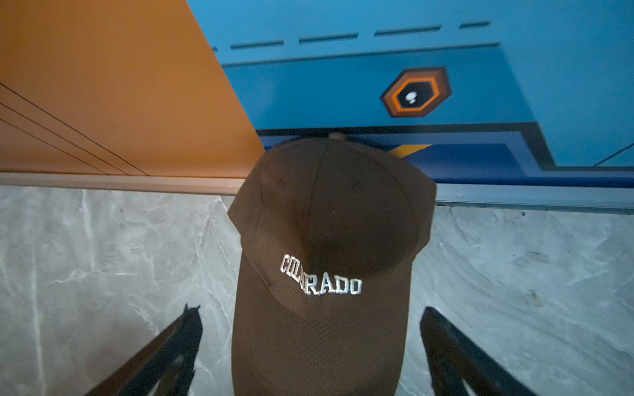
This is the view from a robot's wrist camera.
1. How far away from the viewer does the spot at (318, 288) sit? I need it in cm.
16.0 centimeters
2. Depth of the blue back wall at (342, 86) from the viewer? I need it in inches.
6.3 inches
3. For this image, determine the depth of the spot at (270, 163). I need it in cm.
18.7 centimeters
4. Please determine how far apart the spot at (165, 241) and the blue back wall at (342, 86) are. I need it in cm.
25.4 centimeters
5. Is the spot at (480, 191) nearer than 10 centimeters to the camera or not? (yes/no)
No
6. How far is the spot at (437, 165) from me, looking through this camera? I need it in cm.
23.4 centimeters
